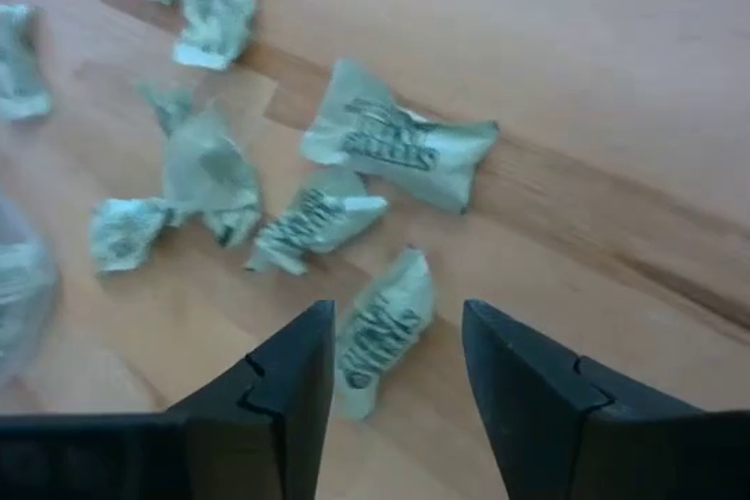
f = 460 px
Quick sanity check: is the green sachet @ 372,138 closer than 4 inches to the end effector tips?
=> yep
The Truvia sachet @ 24,102: lateral and vertical shift needed to align the TCP in inches?
=> Pointing the fingers straight at the Truvia sachet @ 24,102 calls for a shift of 6.9 inches to the left and 1.8 inches up.
How far is it, along the gripper's heading, from the fingertips to the Truvia sachet @ 24,102 in inches?
=> Ignoring sideways offset, the Truvia sachet @ 24,102 is ahead of the fingertips along the gripper's axis by 5.2 inches.
